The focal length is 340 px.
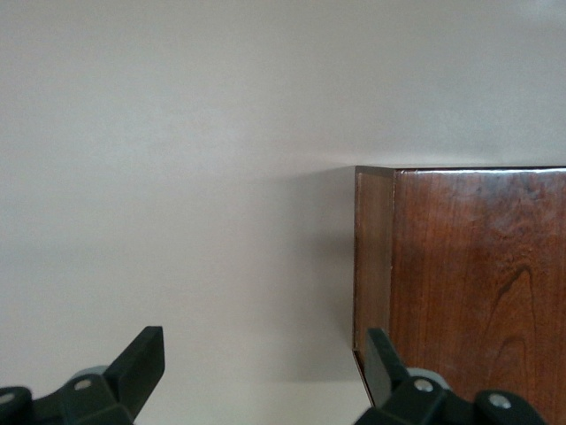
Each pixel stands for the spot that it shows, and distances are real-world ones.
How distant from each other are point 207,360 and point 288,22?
24.06 inches

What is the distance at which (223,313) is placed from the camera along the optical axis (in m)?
0.628

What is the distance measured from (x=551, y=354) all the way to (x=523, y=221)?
17.2cm

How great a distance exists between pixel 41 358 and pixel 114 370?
694mm

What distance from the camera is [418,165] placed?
1.927ft

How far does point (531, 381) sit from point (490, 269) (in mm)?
157

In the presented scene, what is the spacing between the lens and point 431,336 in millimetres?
409

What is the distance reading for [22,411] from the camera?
0.310 feet

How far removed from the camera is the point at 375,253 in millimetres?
462

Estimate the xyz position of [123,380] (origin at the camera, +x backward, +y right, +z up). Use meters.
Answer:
(-0.114, -0.055, -0.055)

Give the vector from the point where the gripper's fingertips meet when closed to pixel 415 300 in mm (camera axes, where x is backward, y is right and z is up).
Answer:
(-238, 163, -37)

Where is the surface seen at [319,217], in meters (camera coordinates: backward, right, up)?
(-0.601, 0.059, -0.002)

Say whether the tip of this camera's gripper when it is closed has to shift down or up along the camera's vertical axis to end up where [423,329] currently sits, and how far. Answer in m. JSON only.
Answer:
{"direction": "down", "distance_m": 0.073}

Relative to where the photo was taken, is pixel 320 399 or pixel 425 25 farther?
pixel 320 399

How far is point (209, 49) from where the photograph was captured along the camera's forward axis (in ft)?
1.823

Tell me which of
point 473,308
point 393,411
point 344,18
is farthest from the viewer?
point 344,18

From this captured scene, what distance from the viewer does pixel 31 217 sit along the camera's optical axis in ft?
1.960

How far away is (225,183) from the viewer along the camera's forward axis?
1.939 ft

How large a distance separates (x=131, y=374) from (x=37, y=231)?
619 millimetres

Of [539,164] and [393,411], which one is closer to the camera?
[393,411]

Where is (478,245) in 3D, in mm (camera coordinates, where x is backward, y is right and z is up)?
(-392, 221, -34)

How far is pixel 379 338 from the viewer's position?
138 millimetres

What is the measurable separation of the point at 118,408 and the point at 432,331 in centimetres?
39.7

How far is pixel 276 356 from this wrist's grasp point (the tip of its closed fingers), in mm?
518

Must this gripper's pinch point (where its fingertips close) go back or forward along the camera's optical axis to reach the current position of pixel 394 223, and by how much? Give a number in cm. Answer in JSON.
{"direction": "forward", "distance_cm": 22.4}

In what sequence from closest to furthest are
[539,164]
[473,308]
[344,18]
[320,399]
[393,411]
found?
[393,411]
[473,308]
[344,18]
[539,164]
[320,399]

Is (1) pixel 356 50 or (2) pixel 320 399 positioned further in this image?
(2) pixel 320 399
